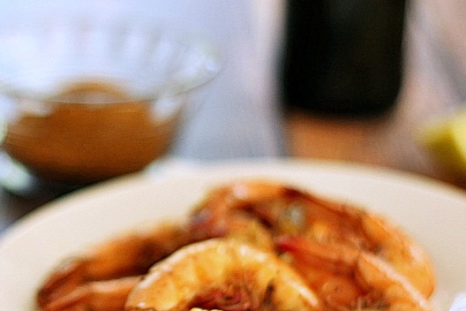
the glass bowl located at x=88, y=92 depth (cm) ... 63.3
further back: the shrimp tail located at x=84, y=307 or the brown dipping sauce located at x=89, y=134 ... brown dipping sauce
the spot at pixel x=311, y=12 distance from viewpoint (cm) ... 70.1
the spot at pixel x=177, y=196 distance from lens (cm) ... 60.8
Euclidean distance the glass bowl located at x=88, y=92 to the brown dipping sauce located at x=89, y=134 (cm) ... 2.9
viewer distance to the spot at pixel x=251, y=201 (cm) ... 55.5
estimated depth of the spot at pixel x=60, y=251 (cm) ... 56.6
